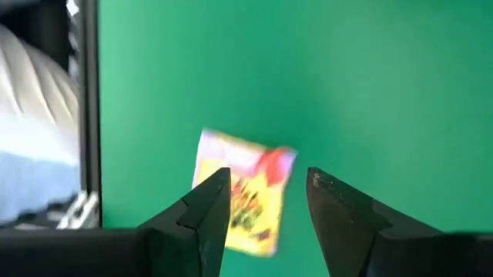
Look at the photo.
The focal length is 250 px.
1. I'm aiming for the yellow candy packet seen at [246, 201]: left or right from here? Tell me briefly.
Left for the yellow candy packet seen at [246, 201].
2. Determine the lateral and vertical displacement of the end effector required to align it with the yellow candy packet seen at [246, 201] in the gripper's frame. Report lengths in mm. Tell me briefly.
Move the gripper 11 mm left and 55 mm down.
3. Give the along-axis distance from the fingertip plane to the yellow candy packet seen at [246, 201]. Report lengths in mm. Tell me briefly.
62 mm.
